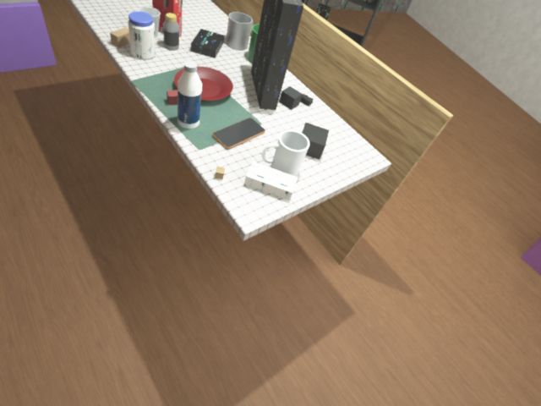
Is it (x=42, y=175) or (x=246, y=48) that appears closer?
(x=246, y=48)

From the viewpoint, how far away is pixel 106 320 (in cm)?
129.9

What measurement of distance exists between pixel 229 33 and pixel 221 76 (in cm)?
23.3

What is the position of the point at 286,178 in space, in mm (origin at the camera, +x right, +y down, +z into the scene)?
(39, -61, 853)

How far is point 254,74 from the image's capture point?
1.133 metres

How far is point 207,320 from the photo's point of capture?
138.0cm

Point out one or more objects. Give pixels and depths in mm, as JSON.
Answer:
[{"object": "bottle", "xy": [171, 33], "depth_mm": 1115}, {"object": "box", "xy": [207, 43], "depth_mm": 1178}, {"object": "mug", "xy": [286, 156], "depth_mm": 845}]

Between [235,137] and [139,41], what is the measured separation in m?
0.441

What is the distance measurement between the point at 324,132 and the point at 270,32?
30.4 centimetres

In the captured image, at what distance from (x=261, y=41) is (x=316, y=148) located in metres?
0.379

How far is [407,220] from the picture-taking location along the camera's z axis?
1967mm

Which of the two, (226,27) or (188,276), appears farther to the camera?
(188,276)

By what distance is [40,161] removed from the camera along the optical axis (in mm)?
1686

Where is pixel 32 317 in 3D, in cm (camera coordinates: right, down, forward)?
(-86.2, 41.5, 125.4)

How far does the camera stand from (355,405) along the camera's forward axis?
1.298 meters

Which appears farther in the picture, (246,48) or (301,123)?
(246,48)

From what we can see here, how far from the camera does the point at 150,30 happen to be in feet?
3.393

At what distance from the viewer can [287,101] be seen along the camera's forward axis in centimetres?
107.8
